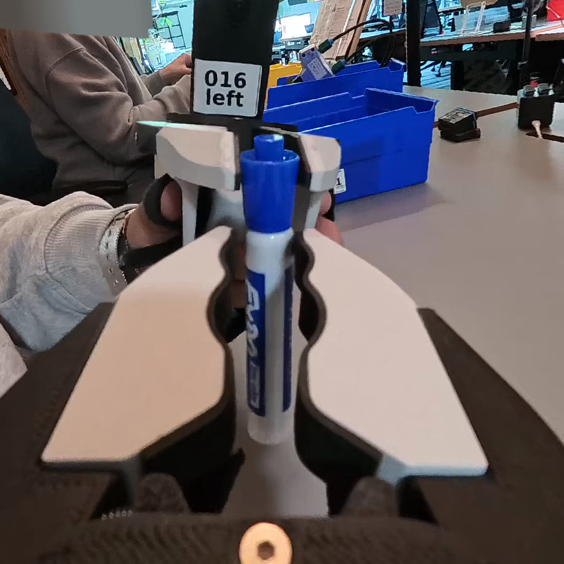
> Give me the range from the camera to the blue bin @ x=382, y=144. Report lengths in millimeters. Tell me briefly.
Estimated at 510 millimeters.
> How much more distant than point x=223, y=536 is point x=366, y=58 in millimeters? Tell me briefly.
Just about 3960 millimeters.
> Point x=411, y=38 farther than point x=304, y=430 by in millimeters? Tell me briefly.
Estimated 1435 millimeters.
> Please give distance of point x=223, y=536 from the blue bin @ x=382, y=144. Report lengths in millimeters. Tell me briefly.
About 514 millimeters.
> Find the distance between point x=214, y=50 and the camera. Report lengths in millimeters. Tell me briefly.
Roughly 228 millimeters.
